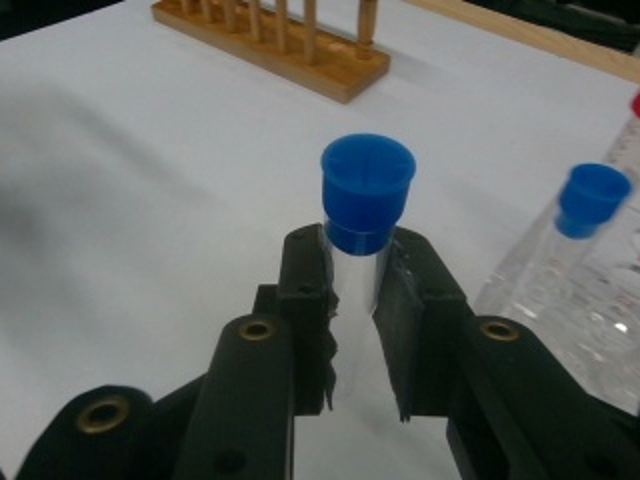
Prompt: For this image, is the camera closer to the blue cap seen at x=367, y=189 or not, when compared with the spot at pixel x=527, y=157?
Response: yes

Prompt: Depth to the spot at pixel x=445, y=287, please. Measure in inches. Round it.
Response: Estimated at 3 in.

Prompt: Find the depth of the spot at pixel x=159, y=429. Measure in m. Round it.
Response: Roughly 0.06 m.

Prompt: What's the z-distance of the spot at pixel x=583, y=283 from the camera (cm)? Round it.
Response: The spot at pixel x=583, y=283 sits about 16 cm away.

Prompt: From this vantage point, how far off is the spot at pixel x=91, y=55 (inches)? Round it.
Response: Somewhere near 15 in.

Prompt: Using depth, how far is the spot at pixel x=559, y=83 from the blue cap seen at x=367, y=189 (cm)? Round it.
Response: Looks like 40 cm.

